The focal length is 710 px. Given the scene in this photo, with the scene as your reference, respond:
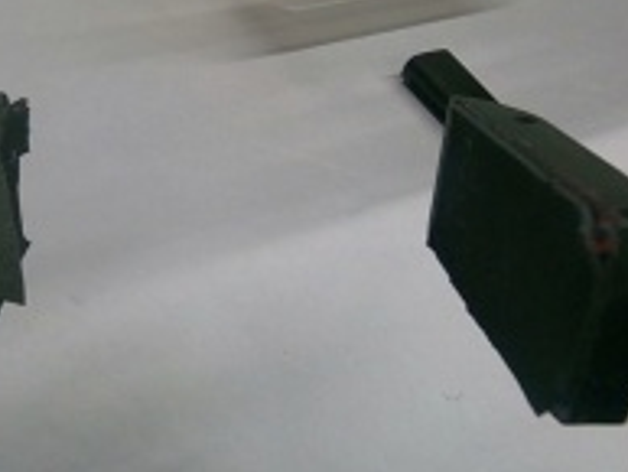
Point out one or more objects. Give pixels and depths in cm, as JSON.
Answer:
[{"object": "black bar", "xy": [444, 76], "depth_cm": 22.8}]

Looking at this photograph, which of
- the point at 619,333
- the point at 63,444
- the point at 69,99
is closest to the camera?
the point at 619,333

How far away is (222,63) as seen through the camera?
219 mm

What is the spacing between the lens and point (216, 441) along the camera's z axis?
0.463ft

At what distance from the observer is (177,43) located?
21.9cm

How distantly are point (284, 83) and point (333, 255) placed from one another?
0.221 feet

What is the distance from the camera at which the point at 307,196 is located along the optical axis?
191 mm

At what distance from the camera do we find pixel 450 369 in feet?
0.553

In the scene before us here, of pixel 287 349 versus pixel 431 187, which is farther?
pixel 431 187

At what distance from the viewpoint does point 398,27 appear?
0.257 metres

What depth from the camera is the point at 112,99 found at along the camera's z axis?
194 mm

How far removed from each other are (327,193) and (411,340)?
0.046m

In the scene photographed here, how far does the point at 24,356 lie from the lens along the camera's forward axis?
0.139 m

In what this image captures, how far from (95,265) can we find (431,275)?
83mm

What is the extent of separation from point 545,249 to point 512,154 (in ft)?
0.044

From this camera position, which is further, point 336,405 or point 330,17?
point 330,17

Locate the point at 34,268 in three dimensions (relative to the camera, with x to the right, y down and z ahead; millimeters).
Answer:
(-63, 8, 152)

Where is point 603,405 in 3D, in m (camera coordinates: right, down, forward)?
(0.033, 0.020, 0.091)
